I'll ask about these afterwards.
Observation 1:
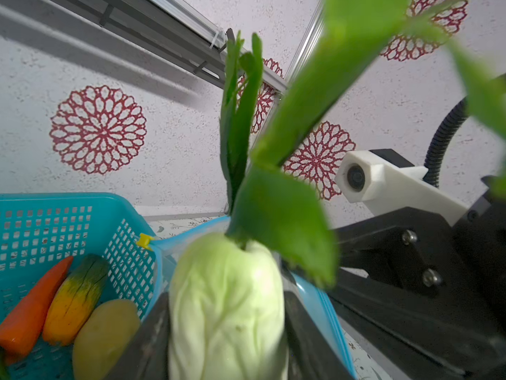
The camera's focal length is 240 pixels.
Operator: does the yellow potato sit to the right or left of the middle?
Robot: Left.
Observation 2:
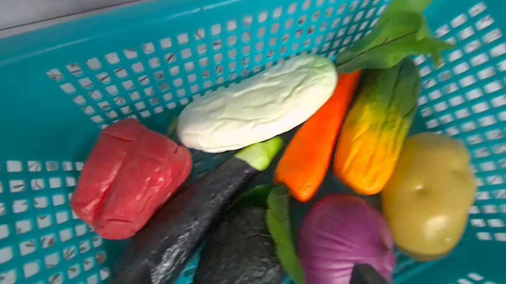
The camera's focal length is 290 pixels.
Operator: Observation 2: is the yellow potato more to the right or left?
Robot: Right.
